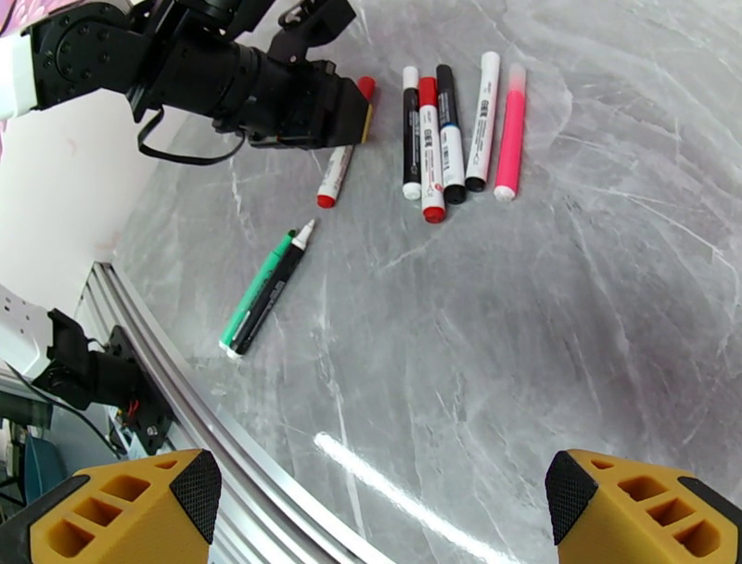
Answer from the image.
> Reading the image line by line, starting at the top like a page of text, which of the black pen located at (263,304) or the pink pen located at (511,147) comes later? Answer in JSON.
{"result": "the black pen"}
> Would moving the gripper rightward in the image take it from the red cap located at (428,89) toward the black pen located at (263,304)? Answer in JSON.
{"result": "no"}
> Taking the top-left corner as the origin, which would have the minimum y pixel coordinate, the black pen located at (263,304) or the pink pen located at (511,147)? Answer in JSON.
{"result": "the pink pen"}
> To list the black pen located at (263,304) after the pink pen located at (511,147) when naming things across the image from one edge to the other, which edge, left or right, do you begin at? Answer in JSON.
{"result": "right"}
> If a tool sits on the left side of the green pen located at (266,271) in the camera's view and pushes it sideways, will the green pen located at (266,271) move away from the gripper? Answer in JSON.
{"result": "no"}
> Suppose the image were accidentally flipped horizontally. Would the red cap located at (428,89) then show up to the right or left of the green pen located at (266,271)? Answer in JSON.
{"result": "left"}
